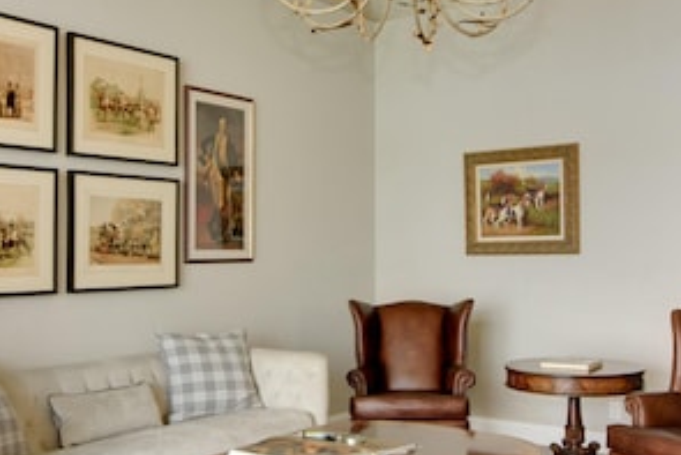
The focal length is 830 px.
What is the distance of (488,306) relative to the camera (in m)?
5.96

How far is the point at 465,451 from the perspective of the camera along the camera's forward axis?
126 inches

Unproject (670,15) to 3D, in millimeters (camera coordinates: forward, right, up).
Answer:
(5262, 2060, 1322)

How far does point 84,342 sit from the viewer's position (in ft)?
14.1

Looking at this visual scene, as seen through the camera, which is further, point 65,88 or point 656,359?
point 656,359

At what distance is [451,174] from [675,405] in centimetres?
255

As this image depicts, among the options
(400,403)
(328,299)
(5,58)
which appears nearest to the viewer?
(5,58)

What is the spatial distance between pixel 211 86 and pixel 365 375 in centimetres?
200

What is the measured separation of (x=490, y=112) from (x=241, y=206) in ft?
6.44

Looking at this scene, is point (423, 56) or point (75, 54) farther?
point (423, 56)

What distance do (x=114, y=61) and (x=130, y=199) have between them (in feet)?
2.45

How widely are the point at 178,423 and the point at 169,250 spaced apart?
1.11 metres

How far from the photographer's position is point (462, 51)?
20.1 ft

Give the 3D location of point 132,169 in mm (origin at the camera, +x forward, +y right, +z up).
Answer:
(4591, -1151, 316)

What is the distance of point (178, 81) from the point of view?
486cm

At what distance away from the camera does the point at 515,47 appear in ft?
19.3

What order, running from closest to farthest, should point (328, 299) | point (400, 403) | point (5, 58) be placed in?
1. point (5, 58)
2. point (400, 403)
3. point (328, 299)

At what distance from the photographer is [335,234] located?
19.9ft

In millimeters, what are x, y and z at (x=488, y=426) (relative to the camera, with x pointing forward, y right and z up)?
(5941, 1059, -1430)

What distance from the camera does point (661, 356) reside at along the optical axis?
5.23 metres

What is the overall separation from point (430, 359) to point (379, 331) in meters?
0.38

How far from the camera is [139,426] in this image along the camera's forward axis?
3886mm
